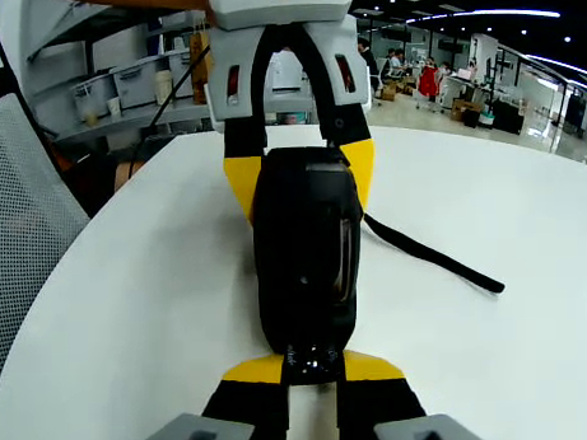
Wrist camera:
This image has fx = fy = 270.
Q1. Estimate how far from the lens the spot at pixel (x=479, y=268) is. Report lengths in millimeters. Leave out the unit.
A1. 171

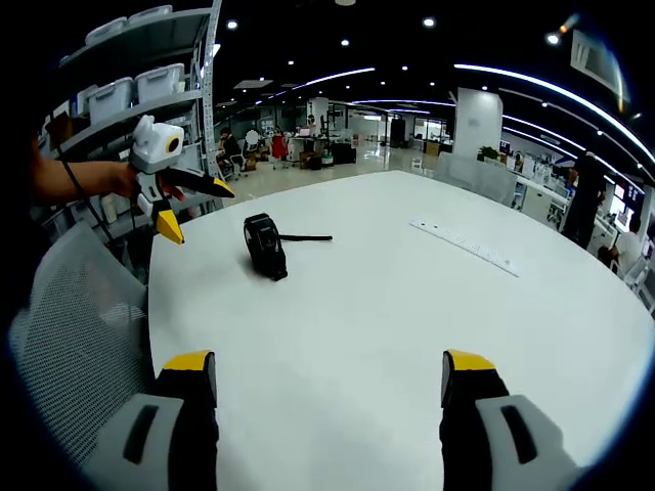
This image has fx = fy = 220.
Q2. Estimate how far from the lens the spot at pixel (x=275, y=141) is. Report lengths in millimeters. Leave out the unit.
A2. 4604

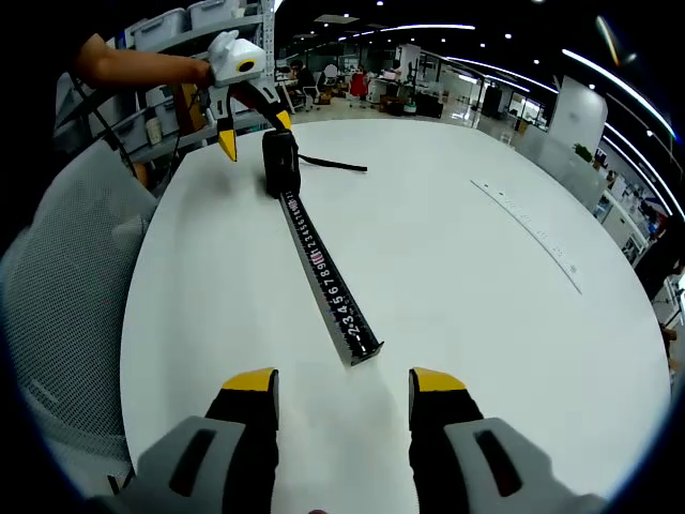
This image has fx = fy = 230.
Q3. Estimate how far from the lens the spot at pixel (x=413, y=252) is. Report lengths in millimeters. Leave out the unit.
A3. 238

